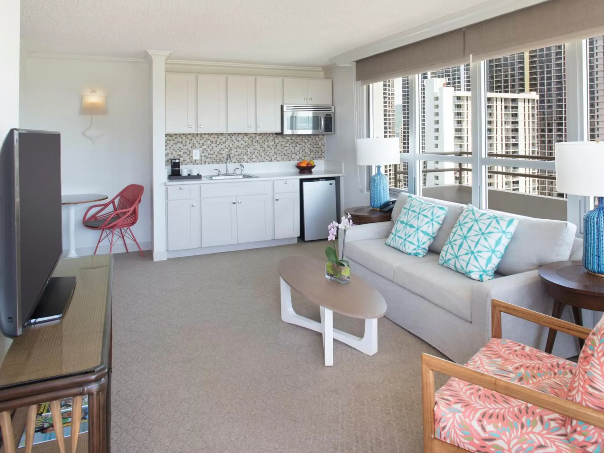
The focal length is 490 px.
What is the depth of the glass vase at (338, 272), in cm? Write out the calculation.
Endpoints: (325, 272), (350, 272)
True size ≈ 16.7 cm
Size in pixels = 350 − 325 = 25 px
Depth = focal length × true size ÷ size in pixels = 490 × 16.7 ÷ 25 = 327.3 cm
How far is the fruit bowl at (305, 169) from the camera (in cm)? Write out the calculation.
Endpoints: (295, 166), (315, 166)
True size ≈ 26.9 cm
Size in pixels = 315 − 295 = 20 px
Depth = focal length × true size ÷ size in pixels = 490 × 26.9 ÷ 20 = 659.0 cm
